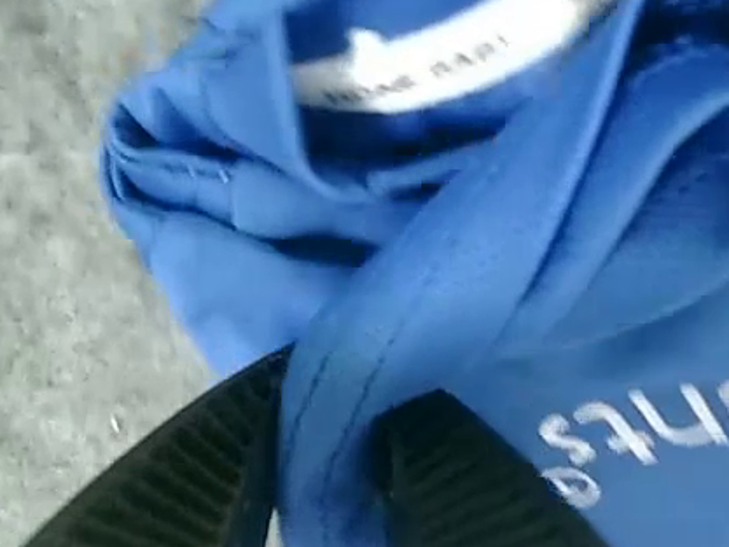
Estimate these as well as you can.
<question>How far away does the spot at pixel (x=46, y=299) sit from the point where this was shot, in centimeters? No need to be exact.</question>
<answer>Its depth is about 17 centimeters.</answer>
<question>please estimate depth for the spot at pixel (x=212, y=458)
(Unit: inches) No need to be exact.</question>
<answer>4 inches, roughly.</answer>
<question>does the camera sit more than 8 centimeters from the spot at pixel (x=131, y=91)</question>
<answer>Yes</answer>
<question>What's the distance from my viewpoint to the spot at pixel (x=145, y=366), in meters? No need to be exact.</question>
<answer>0.18 meters or so.</answer>
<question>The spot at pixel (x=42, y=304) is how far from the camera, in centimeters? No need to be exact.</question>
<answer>Close to 17 centimeters.</answer>
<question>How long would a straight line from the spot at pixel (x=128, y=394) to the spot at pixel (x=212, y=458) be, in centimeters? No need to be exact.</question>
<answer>Straight line: 8 centimeters.</answer>
